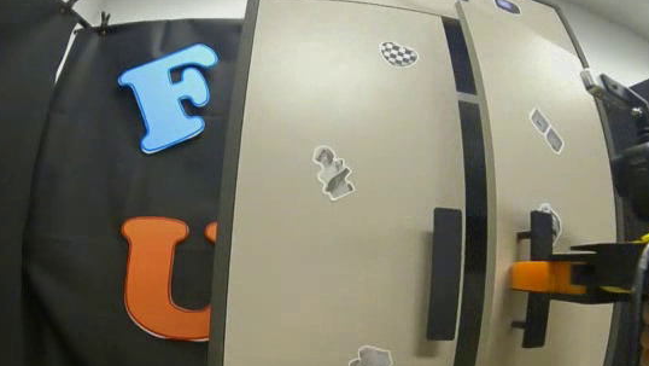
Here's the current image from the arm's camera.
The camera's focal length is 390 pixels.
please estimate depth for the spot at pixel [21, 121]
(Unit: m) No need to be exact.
about 0.60 m
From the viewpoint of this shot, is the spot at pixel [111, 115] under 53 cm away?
no
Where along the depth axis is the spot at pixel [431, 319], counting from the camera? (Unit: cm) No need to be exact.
about 33 cm
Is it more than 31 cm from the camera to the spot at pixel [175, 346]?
yes
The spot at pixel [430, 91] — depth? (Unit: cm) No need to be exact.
about 43 cm
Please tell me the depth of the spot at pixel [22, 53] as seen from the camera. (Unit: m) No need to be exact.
about 0.58 m
